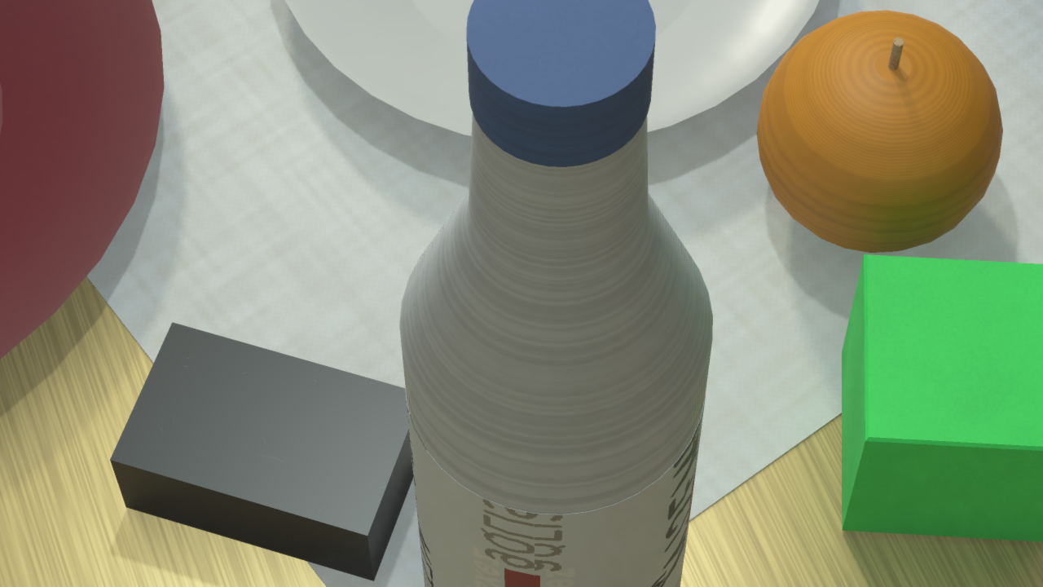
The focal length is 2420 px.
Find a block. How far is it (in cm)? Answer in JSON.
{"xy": [268, 451], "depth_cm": 57.4}
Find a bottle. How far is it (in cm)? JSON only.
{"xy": [556, 320], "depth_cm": 42.6}
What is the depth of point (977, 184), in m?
0.601
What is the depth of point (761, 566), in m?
0.588
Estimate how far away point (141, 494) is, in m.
0.585
